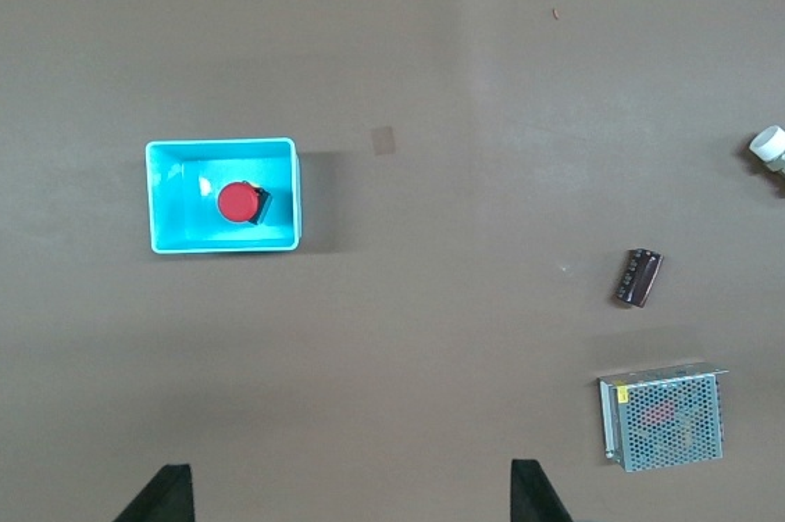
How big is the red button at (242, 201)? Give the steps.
Real size ≈ 3.8 cm
Endpoints: (218, 201), (259, 201)
Size in the image = 259 - 218 = 41 px
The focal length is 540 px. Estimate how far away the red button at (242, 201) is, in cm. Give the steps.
Depth = focal length · real size / size in the image = 540 · 3.8 / 41 = 50.0 cm
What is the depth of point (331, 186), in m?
0.591
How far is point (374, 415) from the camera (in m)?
0.615
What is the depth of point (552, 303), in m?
0.607
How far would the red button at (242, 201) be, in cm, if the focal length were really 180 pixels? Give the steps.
Depth = focal length · real size / size in the image = 180 · 3.8 / 41 = 16.7 cm
